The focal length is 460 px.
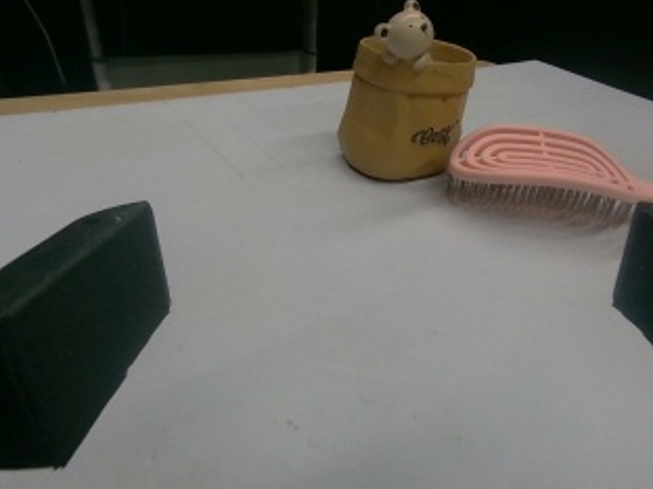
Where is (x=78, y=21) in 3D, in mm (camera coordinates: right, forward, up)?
(-727, 1410, 658)

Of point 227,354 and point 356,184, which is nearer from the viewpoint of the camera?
point 227,354

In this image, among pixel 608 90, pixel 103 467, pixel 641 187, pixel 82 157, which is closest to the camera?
pixel 103 467

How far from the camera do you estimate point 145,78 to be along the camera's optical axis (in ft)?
5.284

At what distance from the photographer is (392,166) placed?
0.290 m

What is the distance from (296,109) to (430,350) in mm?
281

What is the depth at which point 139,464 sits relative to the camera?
0.462 ft

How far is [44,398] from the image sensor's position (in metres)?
0.062

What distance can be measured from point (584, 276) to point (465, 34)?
145.4 centimetres

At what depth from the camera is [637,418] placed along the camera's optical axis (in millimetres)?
159

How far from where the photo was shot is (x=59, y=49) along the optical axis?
4.679ft

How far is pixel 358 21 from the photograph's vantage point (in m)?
1.859

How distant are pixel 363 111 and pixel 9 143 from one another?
0.228 metres

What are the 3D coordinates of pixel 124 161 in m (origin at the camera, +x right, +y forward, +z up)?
(-0.127, 0.301, 0.052)

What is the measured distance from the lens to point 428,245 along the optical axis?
0.802 ft

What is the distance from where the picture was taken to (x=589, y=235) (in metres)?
0.263

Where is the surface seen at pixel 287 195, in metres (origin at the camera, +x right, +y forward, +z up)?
(-0.023, 0.278, 0.030)

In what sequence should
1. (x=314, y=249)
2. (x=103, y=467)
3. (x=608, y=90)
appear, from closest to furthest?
(x=103, y=467), (x=314, y=249), (x=608, y=90)

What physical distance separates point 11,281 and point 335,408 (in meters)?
0.118

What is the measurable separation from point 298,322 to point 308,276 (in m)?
0.031

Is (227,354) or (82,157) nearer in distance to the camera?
(227,354)

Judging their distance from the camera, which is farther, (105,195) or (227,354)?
(105,195)

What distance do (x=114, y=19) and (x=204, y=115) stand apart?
1374 millimetres
